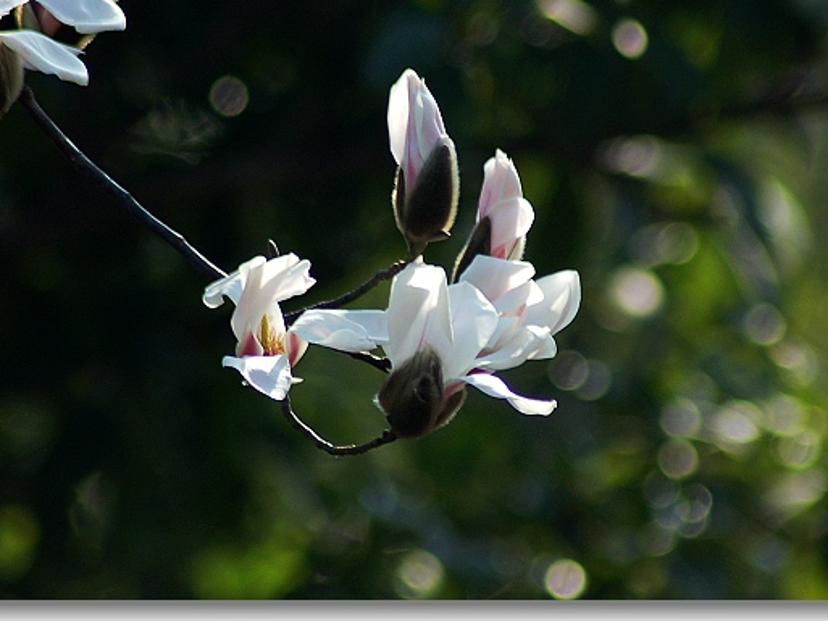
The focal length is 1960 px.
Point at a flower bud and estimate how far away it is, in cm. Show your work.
Pixel: (422, 165)
Edge pixels: (410, 70), (422, 250)
Size in the image = √((422 - 410)² + (250 - 70)²) = 180 px
Actual size ≈ 7.4 cm
Distance from the camera = focal length · actual size / size in the image = 1960 · 7.4 / 180 = 80.6 cm
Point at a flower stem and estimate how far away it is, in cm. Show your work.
Pixel: (117, 189)
Edge pixels: (16, 99), (221, 278)
Size in the image = √((221 - 16)² + (278 - 99)²) = 272 px
Actual size ≈ 10.8 cm
Distance from the camera = focal length · actual size / size in the image = 1960 · 10.8 / 272 = 77.8 cm
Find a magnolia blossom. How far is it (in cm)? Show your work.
Pixel: (454, 337)
Edge pixels: (309, 341), (577, 308)
Size in the image = √((577 - 309)² + (341 - 308)²) = 270 px
Actual size ≈ 10.6 cm
Distance from the camera = focal length · actual size / size in the image = 1960 · 10.6 / 270 = 76.9 cm
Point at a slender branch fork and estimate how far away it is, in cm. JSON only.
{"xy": [113, 184], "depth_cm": 77.8}
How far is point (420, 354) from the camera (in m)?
0.77
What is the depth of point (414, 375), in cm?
76.8
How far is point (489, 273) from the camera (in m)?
0.78
